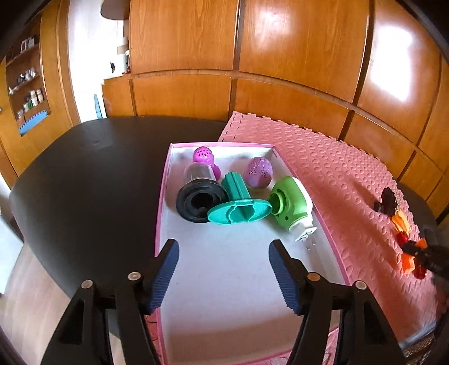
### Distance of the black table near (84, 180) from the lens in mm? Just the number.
299

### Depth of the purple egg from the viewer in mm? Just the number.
241

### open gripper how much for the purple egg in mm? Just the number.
39

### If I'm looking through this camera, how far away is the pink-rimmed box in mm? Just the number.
183

